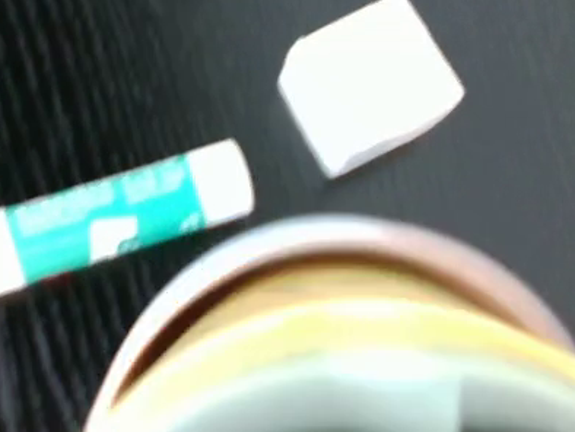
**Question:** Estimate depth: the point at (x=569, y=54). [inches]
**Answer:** 11.5

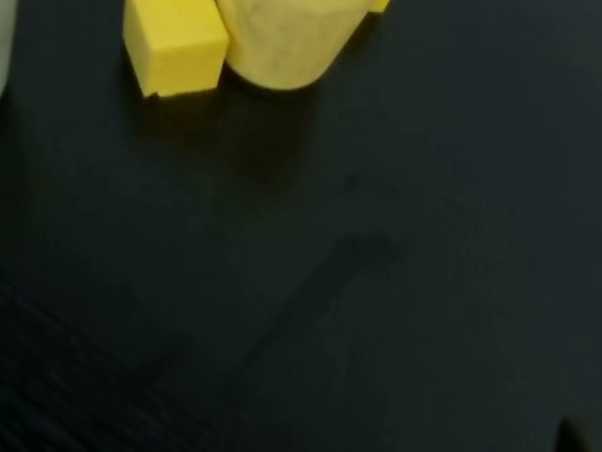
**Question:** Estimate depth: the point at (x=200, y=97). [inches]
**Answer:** 15.1

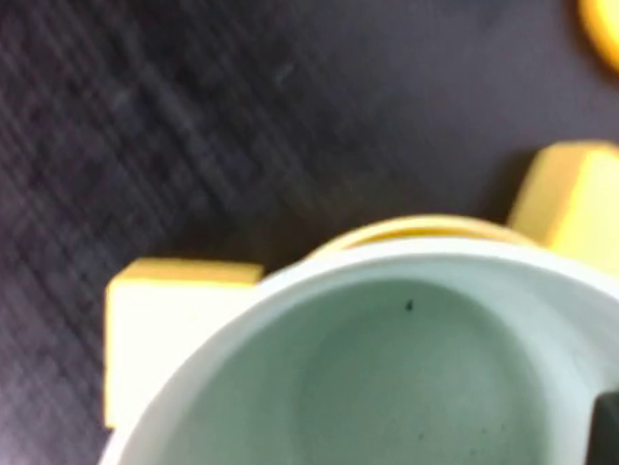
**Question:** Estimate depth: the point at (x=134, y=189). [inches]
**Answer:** 9.4

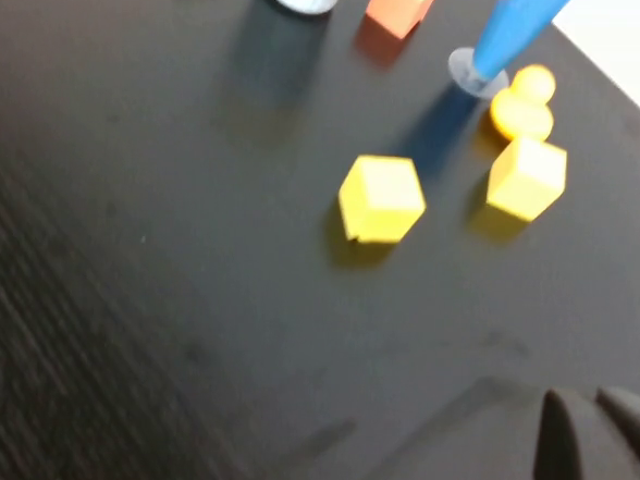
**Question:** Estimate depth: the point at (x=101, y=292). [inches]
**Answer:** 9.8

